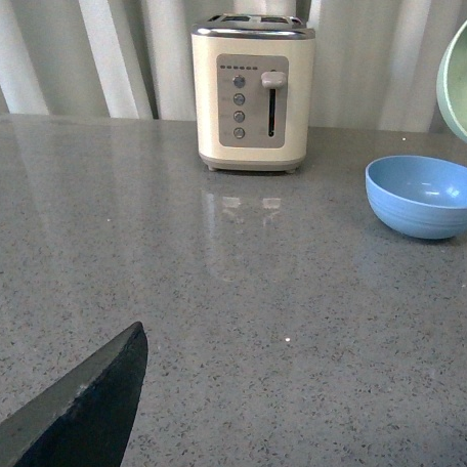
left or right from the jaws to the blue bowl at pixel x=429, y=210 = Right.
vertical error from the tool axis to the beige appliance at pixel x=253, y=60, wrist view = Up: 2.5 cm.
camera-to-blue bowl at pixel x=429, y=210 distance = 38.1 cm.
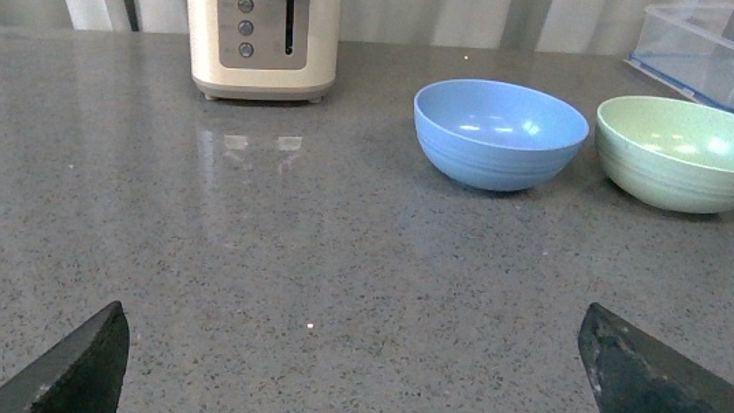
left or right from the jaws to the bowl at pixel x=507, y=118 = Right.
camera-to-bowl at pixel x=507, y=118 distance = 48.3 cm.
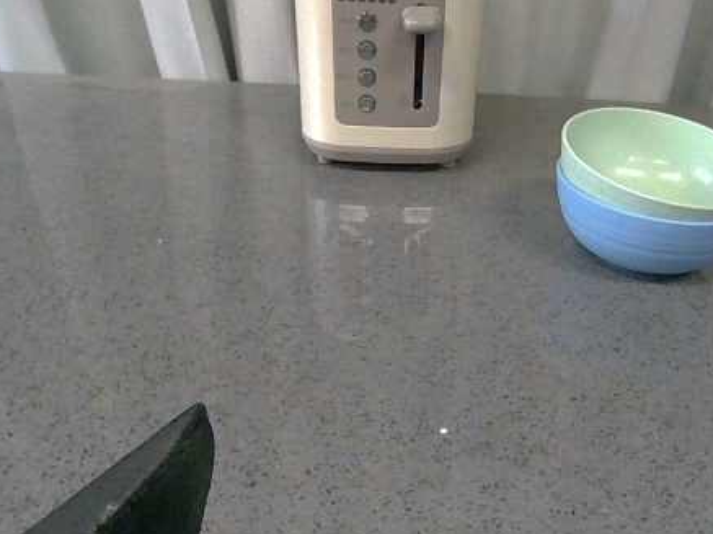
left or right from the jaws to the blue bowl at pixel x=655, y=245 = Right.
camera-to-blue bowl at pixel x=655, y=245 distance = 39.6 cm.
